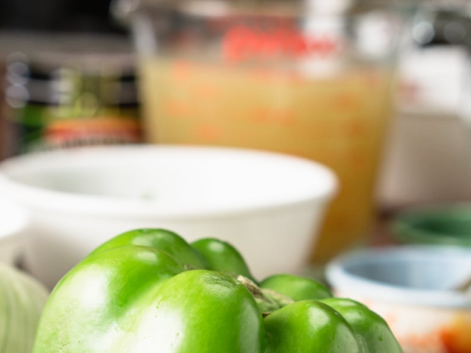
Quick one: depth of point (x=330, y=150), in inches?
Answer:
27.8 inches.
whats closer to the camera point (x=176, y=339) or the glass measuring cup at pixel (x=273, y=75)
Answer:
Point (x=176, y=339).
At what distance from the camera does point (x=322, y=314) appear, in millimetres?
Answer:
434 millimetres.
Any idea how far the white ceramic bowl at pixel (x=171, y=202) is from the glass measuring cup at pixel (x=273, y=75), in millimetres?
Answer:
98 millimetres.
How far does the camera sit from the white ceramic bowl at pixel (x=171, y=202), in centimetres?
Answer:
62.4 centimetres.
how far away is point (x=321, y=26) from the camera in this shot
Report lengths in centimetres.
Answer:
70.0 centimetres.
